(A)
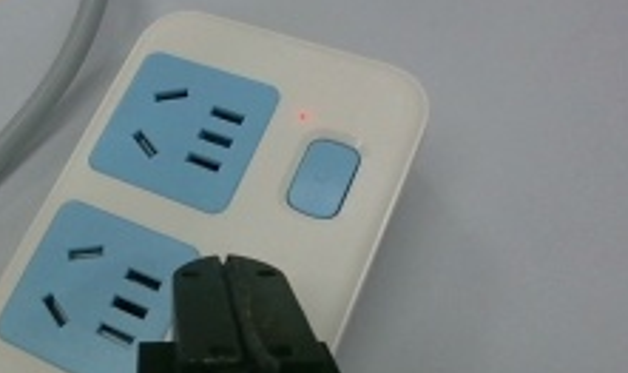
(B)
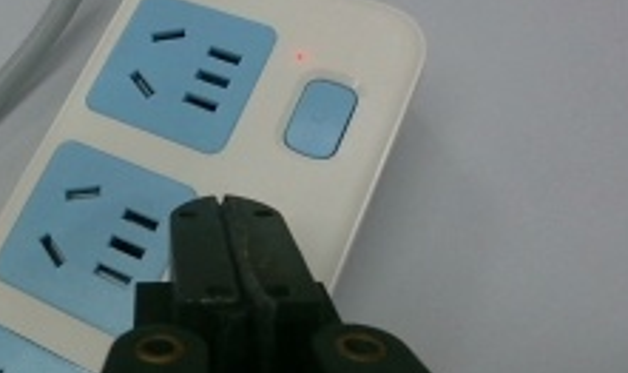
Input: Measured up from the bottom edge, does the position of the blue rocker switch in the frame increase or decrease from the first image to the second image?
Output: increase
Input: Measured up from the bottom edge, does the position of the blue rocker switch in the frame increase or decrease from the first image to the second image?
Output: increase
